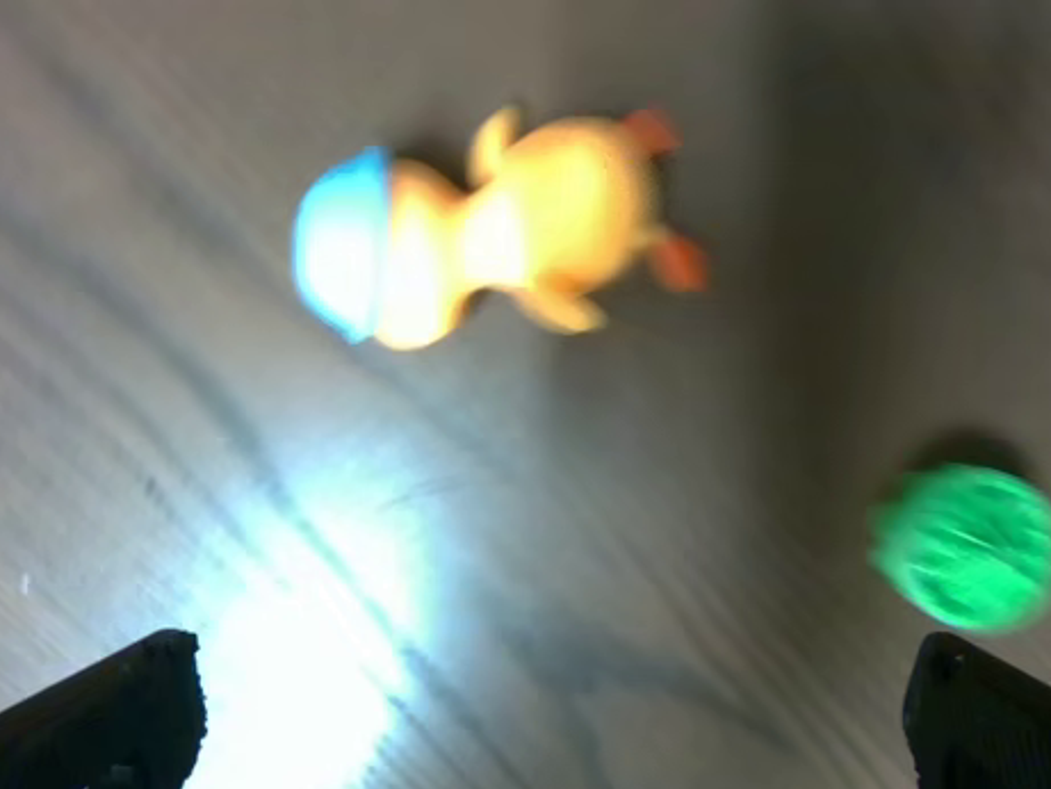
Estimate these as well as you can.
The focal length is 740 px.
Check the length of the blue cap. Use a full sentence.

Physically, the blue cap is about 1.9 in in length.

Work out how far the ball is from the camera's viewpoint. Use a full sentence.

In this image, the depth of the ball is roughly 9.2 in.

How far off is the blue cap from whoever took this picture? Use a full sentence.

Looking through the camera, the blue cap is about 8.1 in away.

